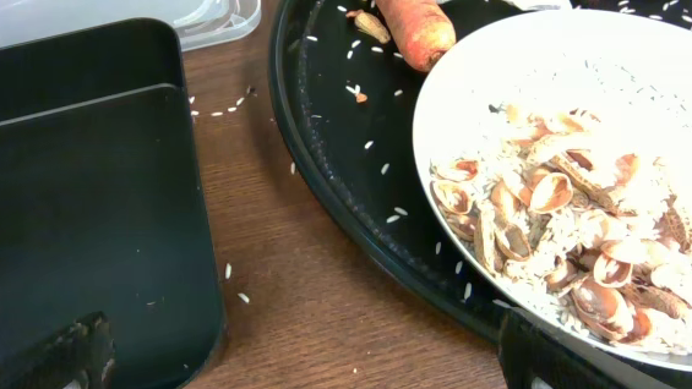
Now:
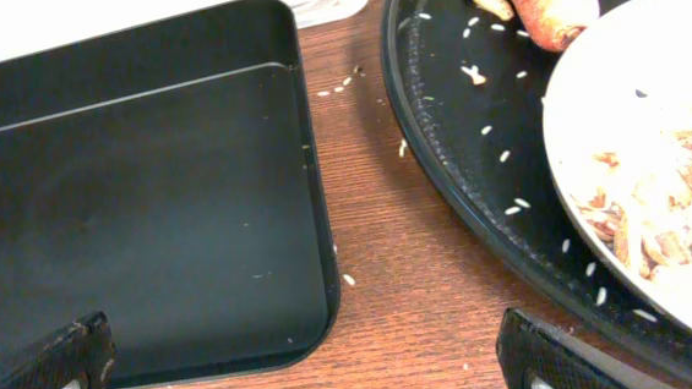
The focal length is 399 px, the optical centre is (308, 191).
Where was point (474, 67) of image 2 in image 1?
[357, 86]
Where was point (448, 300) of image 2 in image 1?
[338, 308]
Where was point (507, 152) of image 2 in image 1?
[387, 165]
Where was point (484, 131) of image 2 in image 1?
[366, 146]
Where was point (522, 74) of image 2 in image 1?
[398, 92]
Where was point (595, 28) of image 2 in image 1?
[453, 52]
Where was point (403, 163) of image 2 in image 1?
[293, 180]
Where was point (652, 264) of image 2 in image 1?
[504, 259]
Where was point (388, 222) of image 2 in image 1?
[282, 237]
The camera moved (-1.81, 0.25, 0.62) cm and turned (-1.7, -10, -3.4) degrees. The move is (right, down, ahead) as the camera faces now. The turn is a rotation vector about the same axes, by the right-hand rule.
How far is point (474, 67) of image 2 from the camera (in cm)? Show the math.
In image 1: (357, 86)
Lens distortion: small
Corrected for the turn = (357, 86) rotated by (1.7, 10, 3.4) degrees = (438, 74)
Shift in x = 438 - 474 = -36 px
Pixels from centre = 438 - 308 = 130 px
Depth = (focal length * move right - pixels from centre * move ahead) / shift = (399 * (-1.81) - 130 * 0.62) / (-36) = (-722.19 - 80.6) / (-36) = -802.79 / (-36) = 22.3 cm
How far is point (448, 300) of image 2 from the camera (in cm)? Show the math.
In image 1: (338, 308)
Lens distortion: small
Corrected for the turn = (338, 308) rotated by (1.7, 10, 3.4) degrees = (402, 302)
Shift in x = 402 - 448 = -46 px
Pixels from centre = 402 - 308 = 94 px
Depth = (focal length * move right - pixels from centre * move ahead) / shift = (399 * (-1.81) - 94 * 0.62) / (-46) = (-722.19 - 58.28) / (-46) = -780.47 / (-46) = 17.0 cm
